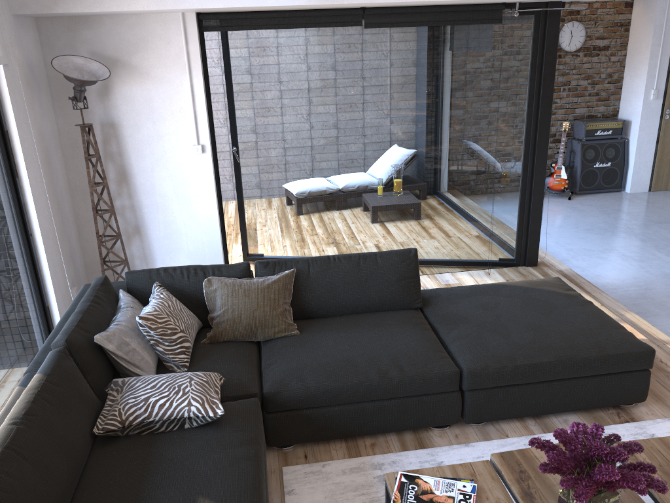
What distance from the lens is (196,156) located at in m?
4.09

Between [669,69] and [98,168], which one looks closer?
[98,168]

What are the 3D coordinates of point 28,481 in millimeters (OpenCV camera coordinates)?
(-963, 695, 1823)

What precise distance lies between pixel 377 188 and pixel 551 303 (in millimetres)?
1980

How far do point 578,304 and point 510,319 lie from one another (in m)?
0.47

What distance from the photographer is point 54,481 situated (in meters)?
1.94

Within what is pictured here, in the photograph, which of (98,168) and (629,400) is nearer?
(629,400)

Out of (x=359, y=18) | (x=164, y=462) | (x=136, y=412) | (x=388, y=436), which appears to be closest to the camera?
(x=164, y=462)

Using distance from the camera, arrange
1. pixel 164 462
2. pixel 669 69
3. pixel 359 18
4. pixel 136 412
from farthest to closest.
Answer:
pixel 669 69 > pixel 359 18 > pixel 136 412 > pixel 164 462

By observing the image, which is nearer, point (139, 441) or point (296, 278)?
point (139, 441)

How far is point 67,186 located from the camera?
398cm

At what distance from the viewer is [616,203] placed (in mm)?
7301

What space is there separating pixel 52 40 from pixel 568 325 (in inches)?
141

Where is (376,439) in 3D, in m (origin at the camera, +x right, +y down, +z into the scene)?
(0.21, 0.88, 2.87)

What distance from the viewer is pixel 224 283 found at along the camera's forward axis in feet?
10.3

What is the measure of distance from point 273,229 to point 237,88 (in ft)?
4.04

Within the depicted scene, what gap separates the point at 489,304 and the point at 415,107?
1.93 metres

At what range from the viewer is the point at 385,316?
10.9ft

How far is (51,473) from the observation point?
76.5 inches

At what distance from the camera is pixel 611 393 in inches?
116

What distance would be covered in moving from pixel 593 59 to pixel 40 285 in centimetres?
705

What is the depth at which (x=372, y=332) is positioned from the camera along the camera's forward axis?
3.11 m

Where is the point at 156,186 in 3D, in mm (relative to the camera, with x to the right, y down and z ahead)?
(-1266, -525, 4118)
